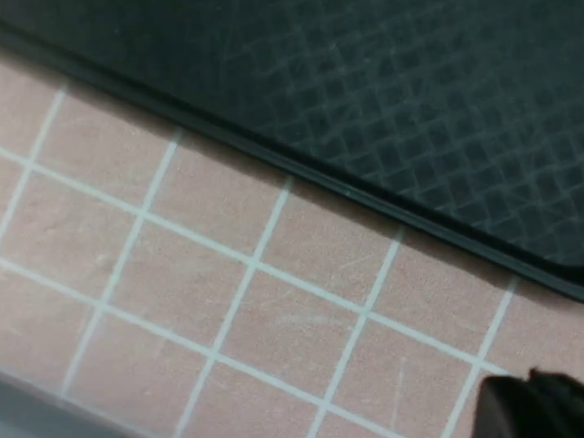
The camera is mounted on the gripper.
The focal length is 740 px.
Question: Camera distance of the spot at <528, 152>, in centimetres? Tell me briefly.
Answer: About 30.3 centimetres from the camera.

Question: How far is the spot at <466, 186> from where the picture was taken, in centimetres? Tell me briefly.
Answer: Close to 30.2 centimetres.

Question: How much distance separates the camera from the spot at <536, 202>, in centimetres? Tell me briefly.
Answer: Maybe 30.3 centimetres.

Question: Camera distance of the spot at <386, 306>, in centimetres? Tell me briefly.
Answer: Depth: 30.4 centimetres.

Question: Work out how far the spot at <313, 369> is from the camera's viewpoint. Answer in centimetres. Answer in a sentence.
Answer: It's about 30.2 centimetres away.

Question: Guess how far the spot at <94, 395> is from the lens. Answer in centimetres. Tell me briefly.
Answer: About 29.6 centimetres from the camera.

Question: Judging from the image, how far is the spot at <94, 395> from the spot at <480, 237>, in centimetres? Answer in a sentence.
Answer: That's roughly 16.9 centimetres.

